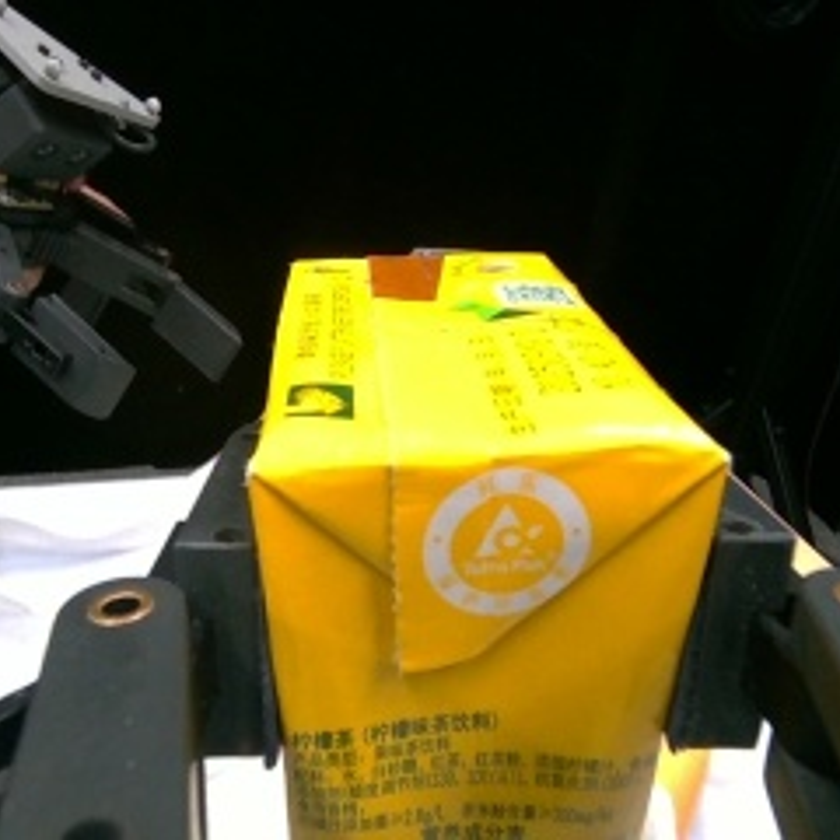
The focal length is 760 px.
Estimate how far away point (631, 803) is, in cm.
8.6
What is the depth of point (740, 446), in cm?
145.9
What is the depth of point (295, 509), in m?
0.064
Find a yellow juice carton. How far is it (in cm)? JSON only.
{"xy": [488, 477], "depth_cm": 6.5}
